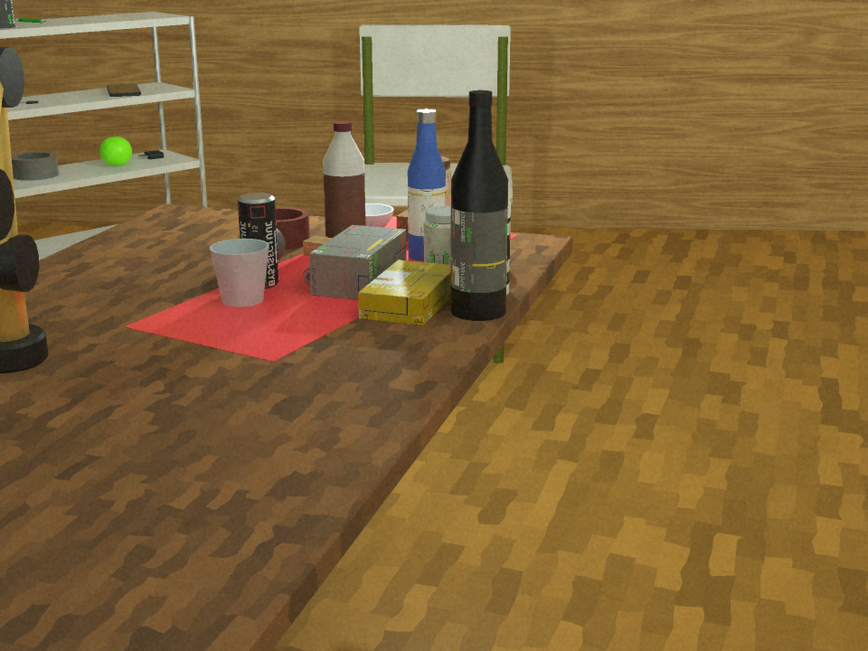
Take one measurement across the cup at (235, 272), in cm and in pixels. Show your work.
Physical span ≈ 6.8 cm
Edge pixels: (215, 272), (265, 272)
Span in the image = 265 - 215 = 50 px
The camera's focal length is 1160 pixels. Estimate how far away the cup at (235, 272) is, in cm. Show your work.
Depth = focal length × physical span / span in the image = 1160 × 6.8 / 50 = 157.8 cm
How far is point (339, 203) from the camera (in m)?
1.876
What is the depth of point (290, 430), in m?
1.246
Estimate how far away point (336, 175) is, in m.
1.862
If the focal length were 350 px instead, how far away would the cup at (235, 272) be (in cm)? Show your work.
Depth = focal length × physical span / span in the image = 350 × 6.8 / 50 = 47.6 cm
